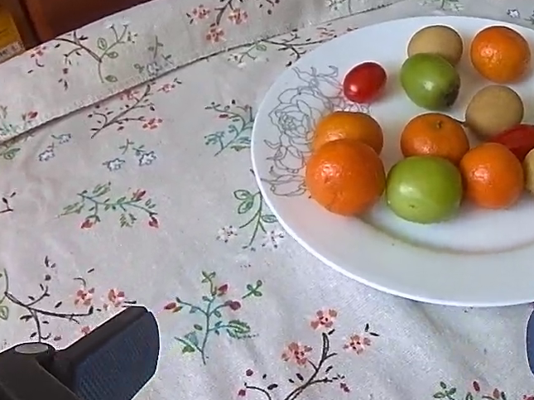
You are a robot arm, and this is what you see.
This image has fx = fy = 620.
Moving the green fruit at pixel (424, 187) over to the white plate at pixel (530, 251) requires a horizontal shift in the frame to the right.
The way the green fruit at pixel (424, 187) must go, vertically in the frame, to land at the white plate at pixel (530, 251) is down.
